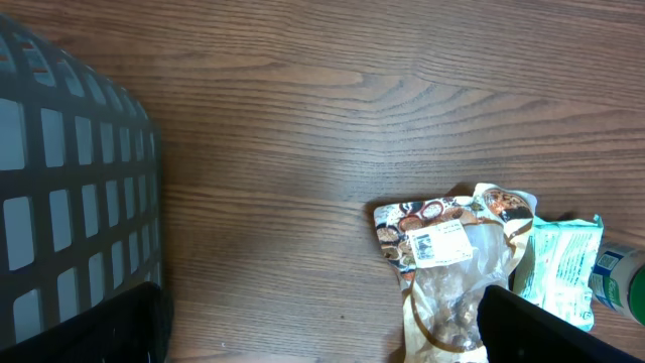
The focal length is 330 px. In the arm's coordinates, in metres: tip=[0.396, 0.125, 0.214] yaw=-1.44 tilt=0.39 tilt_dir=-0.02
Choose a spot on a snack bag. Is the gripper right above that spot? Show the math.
Snack bag: pixel (454, 238)
Going straight down, the gripper lands at: (308, 202)
Offset right in the image: about 0.126 m
Offset up in the image: about -0.028 m
Image right, in the arm's axes = (cos(yaw), sin(yaw)) = (cos(-1.44), sin(-1.44)) = (0.130, -0.991)
Image up, in the arm's axes = (-sin(yaw), cos(yaw)) = (0.991, 0.130)
Move = offset right * image right + offset up * image up = 0.126 * (0.130, -0.991) + (-0.028) * (0.991, 0.130) = (-0.011, -0.129) m
New position = tip + move = (0.396, 0.125) + (-0.011, -0.129) = (0.385, -0.004) m
Distance to move = sqrt((-0.011)^2 + (-0.129)^2) = 0.129 m
Lined up (within 0.02 m)? 0.129 >= 0.02, so no
